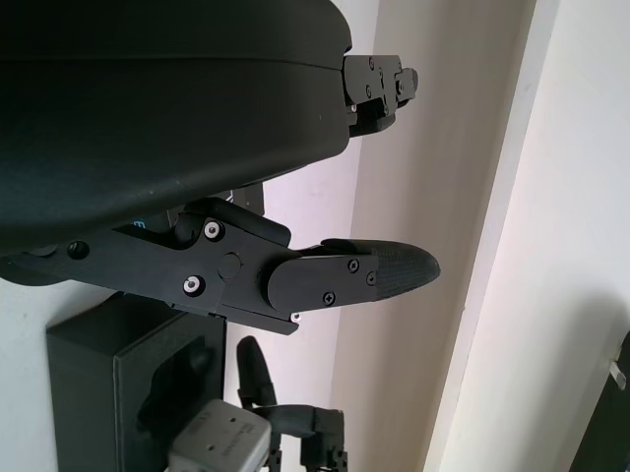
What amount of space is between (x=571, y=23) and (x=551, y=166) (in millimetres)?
205

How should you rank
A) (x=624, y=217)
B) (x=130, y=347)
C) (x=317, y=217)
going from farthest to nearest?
1. (x=624, y=217)
2. (x=317, y=217)
3. (x=130, y=347)

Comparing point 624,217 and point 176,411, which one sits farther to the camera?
point 624,217

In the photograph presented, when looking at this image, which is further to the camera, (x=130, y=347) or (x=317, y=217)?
(x=317, y=217)

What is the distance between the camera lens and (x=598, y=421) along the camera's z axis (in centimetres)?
70.4

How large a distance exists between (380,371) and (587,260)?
1.321 ft

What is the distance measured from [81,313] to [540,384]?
80.3 cm

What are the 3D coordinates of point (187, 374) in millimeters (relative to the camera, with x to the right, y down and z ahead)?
(-68, 75, 205)

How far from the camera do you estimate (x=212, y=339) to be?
0.207 metres

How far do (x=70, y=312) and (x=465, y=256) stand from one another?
1.930 feet

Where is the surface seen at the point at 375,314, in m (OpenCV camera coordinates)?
(0.106, 0.143, 0.677)

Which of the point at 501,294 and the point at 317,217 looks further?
the point at 501,294

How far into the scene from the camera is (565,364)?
2.306 ft

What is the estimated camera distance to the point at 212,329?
0.204 metres

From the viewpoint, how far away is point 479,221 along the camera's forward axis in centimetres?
59.8

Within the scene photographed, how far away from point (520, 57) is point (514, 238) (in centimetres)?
28.2

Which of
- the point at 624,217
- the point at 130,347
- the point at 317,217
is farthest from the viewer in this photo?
the point at 624,217

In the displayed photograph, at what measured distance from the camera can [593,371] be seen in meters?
0.702

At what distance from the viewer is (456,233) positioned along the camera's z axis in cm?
62.8

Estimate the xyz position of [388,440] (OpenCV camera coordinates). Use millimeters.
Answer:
(142, 403, 743)

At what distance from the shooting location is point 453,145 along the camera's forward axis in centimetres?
59.6

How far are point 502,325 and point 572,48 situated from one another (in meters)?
0.458

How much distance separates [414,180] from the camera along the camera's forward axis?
0.618 m
